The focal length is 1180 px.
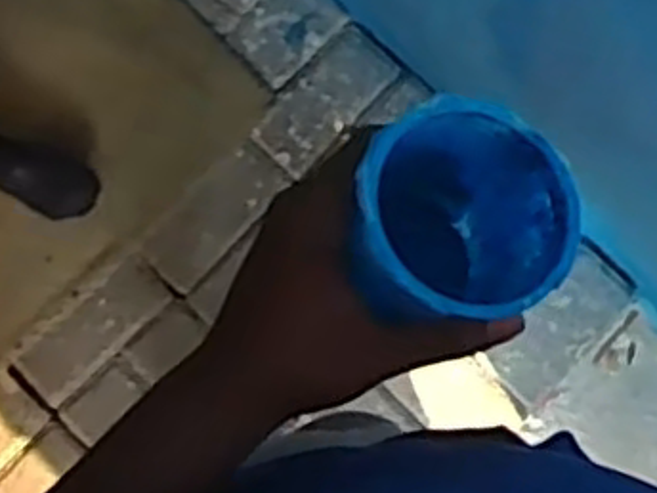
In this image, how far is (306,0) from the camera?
65.61 inches

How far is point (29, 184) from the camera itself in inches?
62.86

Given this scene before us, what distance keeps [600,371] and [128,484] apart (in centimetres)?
121.5

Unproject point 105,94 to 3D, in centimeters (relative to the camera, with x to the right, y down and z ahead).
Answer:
(-29.9, -20.7, 163.9)

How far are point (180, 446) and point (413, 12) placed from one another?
3.371ft

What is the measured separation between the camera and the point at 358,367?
521 millimetres

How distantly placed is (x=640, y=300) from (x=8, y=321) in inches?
33.30

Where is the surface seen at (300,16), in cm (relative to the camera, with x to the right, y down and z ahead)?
(-3.7, -32.5, 166.6)

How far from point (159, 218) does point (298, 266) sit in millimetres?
1147

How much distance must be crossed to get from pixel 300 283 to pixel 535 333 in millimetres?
1052

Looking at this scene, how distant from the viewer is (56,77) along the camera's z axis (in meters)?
1.628

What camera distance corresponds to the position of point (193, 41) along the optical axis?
1663 millimetres

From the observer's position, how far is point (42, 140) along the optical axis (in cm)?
161.6

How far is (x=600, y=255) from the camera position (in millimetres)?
1548

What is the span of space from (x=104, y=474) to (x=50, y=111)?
1.155 m

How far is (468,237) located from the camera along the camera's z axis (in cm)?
55.6

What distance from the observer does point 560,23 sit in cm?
107.7

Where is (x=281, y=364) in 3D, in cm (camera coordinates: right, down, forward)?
(-2.0, 5.1, 52.3)
